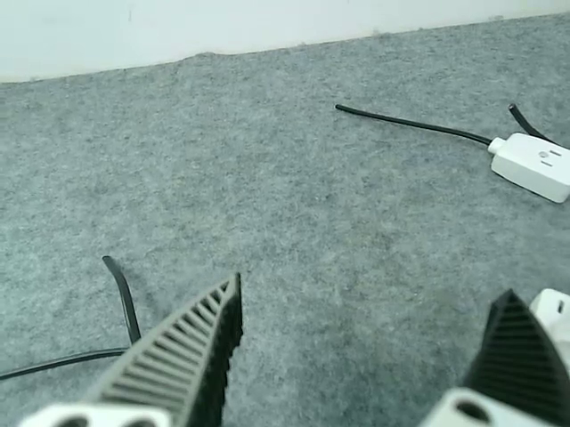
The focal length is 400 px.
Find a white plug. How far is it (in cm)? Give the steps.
Position in the image: (527, 160)
Opposite edges: (523, 186), (541, 139)
Apparent size = sqrt((541 - 523)^2 + (186 - 139)^2) = 50 px
Physical size: about 3.5 cm
Distance = focal length * physical size / apparent size = 400 * 3.5 / 50 = 28.0 cm
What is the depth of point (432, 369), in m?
0.20
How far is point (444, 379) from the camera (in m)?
0.20
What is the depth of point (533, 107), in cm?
32.5
